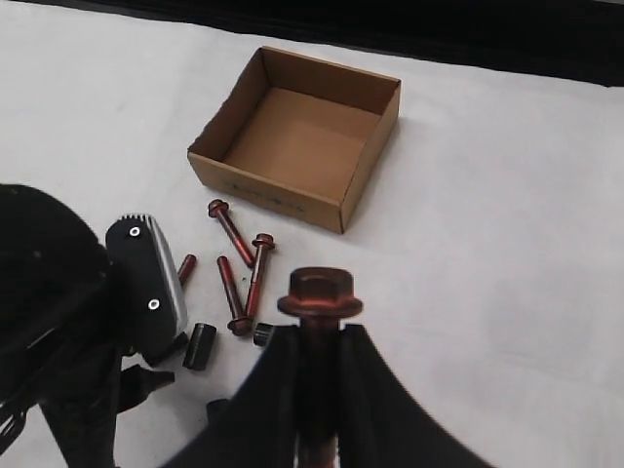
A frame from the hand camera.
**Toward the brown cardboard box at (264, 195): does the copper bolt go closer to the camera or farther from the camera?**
farther

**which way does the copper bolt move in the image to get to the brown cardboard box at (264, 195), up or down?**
up

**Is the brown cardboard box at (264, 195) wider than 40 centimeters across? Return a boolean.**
False

